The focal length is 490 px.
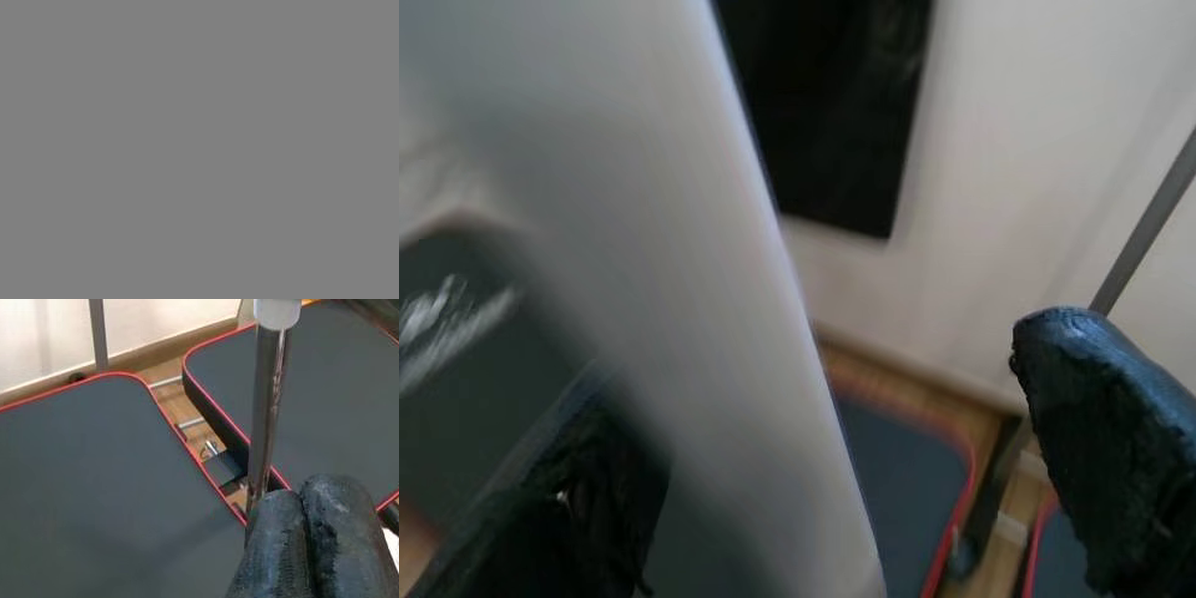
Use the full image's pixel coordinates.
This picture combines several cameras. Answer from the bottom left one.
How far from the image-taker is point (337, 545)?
72 millimetres

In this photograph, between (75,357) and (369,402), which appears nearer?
(369,402)

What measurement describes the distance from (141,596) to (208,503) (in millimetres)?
101

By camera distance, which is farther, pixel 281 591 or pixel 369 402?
pixel 369 402

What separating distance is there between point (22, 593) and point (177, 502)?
13.8cm

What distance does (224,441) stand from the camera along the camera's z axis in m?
0.522

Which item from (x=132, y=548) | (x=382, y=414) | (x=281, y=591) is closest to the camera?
(x=281, y=591)

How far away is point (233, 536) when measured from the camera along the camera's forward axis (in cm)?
44.0

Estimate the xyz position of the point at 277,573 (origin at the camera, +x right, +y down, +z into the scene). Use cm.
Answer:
(1.2, 1.8, 7.2)

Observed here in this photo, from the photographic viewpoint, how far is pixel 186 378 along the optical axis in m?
0.539

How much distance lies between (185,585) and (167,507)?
0.073 metres

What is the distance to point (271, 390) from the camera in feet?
0.900

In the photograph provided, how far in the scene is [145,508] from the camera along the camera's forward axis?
0.445m

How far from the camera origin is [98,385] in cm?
51.9

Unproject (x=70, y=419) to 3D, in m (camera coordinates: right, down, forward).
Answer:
(-0.120, -0.027, 0.491)

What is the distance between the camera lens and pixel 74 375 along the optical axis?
1.082 metres

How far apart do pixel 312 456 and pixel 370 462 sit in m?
0.065
